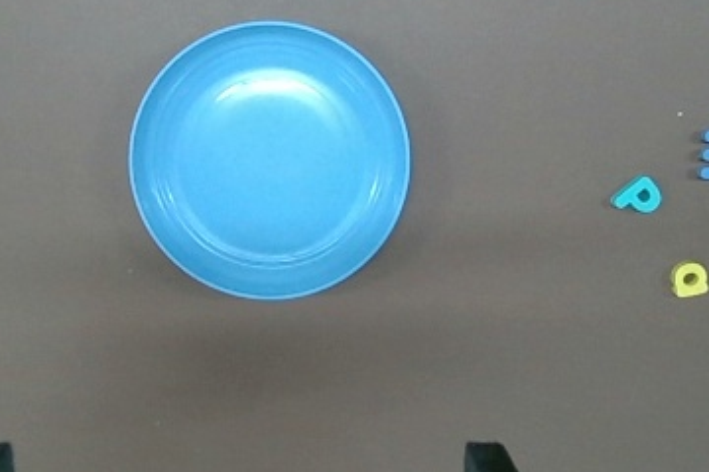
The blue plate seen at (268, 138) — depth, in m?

0.553 meters

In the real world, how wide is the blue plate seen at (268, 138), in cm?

19.6 centimeters

